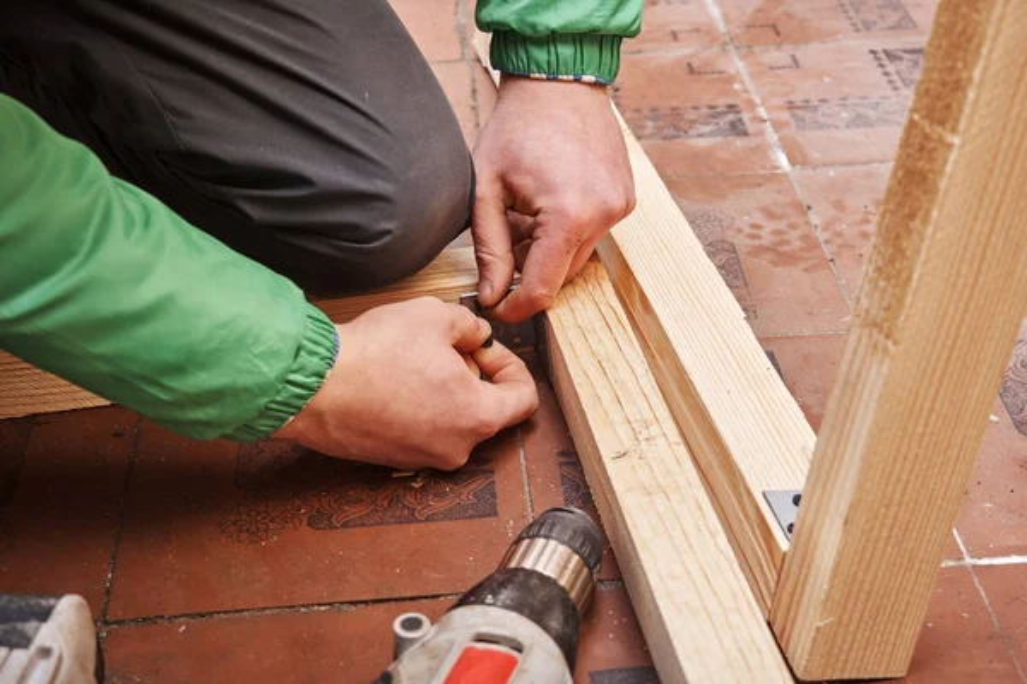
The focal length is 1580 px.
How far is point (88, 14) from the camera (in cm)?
105.4
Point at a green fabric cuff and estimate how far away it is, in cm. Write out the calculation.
Location: (296, 378)
Opposite edges: (255, 440), (332, 325)
Apparent span = sqrt((332 - 255)^2 + (440 - 325)^2) = 138 px
Physical span: about 8.4 cm
Distance = focal length * physical span / apparent span = 1580 * 8.4 / 138 = 96.2 cm
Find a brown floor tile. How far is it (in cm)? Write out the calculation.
Location: (305, 527)
Opposite edges: (124, 534), (524, 517)
Apparent span = sqrt((524 - 124)^2 + (534 - 517)^2) = 400 px
Physical span: about 26.7 cm
Distance = focal length * physical span / apparent span = 1580 * 26.7 / 400 = 105.5 cm
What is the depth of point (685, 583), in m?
0.954
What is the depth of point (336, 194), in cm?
111.0
